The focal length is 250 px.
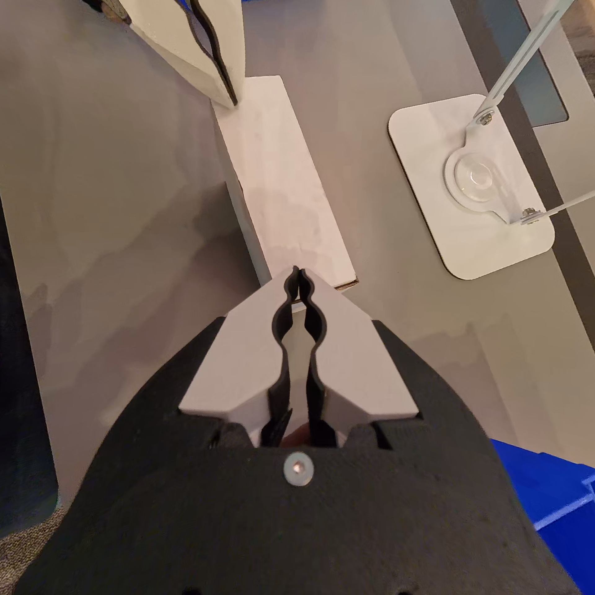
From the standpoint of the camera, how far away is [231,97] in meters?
0.15

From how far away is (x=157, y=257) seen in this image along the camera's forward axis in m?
0.24

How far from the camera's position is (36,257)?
22.6 centimetres

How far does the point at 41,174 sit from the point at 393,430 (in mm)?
353

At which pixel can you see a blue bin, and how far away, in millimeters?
[547,502], 168 millimeters

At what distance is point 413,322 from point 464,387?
0.293ft

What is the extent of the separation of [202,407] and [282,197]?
13.3 centimetres

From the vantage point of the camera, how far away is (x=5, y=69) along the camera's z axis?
0.805ft

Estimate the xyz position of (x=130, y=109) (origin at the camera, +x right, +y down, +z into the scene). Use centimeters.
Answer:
(-17.4, -19.6, 26.0)

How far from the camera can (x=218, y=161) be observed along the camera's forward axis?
26.7 centimetres

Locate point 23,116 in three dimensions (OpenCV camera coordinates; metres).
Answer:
(-0.266, -0.175, 0.242)

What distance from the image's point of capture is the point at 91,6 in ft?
0.86

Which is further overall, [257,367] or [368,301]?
[368,301]

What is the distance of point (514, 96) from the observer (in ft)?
1.14

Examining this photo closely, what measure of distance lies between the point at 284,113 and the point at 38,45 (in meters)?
0.30

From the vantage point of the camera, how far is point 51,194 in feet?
0.77

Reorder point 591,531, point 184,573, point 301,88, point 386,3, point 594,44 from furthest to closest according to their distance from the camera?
1. point 594,44
2. point 386,3
3. point 301,88
4. point 591,531
5. point 184,573

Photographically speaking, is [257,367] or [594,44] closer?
[257,367]
